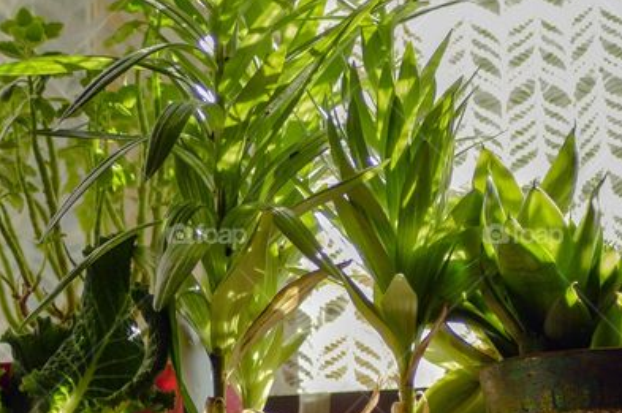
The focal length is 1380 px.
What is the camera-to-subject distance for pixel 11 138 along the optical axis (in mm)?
1204

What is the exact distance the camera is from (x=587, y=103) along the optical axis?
56.6 inches

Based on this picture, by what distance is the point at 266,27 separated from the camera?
1.12m

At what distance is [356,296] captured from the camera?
1.03 metres

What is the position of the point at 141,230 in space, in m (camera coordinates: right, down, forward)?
(-0.13, 0.02, 1.06)

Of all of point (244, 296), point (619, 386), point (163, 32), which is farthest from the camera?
point (163, 32)

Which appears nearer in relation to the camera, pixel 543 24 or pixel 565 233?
pixel 565 233

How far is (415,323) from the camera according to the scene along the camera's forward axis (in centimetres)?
102

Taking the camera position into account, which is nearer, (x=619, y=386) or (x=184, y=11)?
(x=619, y=386)

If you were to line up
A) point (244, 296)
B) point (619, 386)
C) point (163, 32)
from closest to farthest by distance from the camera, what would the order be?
point (619, 386), point (244, 296), point (163, 32)

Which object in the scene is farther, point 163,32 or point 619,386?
point 163,32

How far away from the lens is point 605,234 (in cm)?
142

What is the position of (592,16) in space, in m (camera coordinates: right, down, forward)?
(0.29, -0.19, 1.46)

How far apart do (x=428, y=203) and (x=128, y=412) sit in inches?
10.8

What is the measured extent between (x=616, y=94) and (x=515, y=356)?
0.56 meters

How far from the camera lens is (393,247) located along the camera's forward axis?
104 cm

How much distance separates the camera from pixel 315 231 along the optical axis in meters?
1.24

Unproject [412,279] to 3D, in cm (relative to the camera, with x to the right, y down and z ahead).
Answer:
(7, 5, 103)

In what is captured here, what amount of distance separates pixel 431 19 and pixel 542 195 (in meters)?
0.51

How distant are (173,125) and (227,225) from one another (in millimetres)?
94

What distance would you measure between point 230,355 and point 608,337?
11.2 inches

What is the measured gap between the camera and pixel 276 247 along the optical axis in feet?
3.64

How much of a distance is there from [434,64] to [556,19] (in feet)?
1.27
